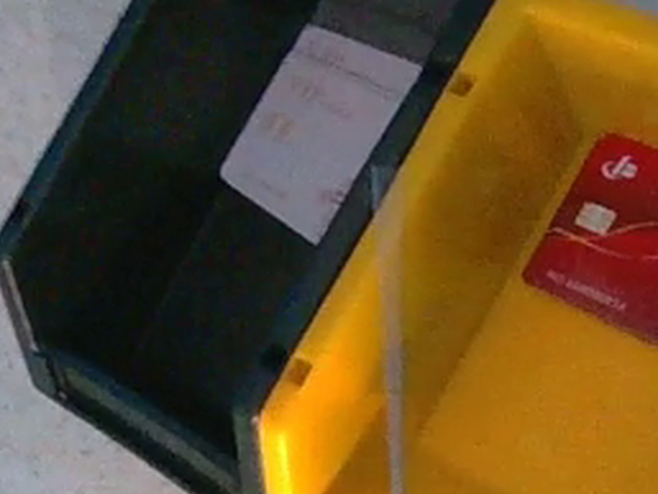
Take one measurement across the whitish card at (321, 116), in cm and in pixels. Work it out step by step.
True span ≈ 7.0 cm
Edges: (266, 209), (365, 44)
Span in pixels = √((365 - 266)² + (209 - 44)²) = 192 px
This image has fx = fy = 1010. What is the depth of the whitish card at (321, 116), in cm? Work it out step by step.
Distance = focal length · true span / span in pixels = 1010 · 7.0 / 192 = 36.8 cm
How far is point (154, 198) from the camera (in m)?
0.359
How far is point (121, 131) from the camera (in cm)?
33.4
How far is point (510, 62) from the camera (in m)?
0.270
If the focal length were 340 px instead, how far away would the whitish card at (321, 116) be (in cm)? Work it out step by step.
Distance = focal length · true span / span in pixels = 340 · 7.0 / 192 = 12.4 cm
